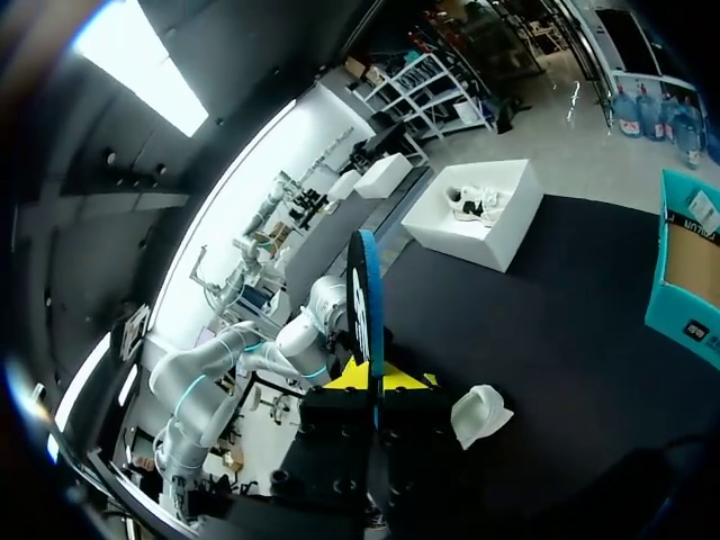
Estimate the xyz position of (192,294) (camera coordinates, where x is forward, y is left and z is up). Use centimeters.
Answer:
(391.8, 393.1, -36.8)

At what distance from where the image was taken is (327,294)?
0.442 metres

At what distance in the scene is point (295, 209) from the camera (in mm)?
3861

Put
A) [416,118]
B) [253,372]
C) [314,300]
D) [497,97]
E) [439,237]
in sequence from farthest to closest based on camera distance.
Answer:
[416,118]
[497,97]
[253,372]
[439,237]
[314,300]

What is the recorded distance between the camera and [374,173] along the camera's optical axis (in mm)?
1536

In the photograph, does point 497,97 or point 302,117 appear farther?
point 302,117

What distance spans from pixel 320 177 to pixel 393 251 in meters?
3.685

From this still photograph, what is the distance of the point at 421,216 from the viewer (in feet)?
2.700

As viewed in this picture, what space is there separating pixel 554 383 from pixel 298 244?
14.102 feet

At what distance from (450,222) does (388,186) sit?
0.741m

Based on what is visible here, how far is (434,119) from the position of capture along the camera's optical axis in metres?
3.613

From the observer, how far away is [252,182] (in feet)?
12.637

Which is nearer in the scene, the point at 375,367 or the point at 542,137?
the point at 375,367

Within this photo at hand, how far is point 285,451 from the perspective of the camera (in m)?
1.893

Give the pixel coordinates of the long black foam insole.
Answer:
(362,293)

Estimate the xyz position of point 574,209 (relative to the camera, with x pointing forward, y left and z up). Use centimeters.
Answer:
(46.2, -54.3, 18.5)

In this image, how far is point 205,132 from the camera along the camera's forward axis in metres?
2.730

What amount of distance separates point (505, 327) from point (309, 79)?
5378mm
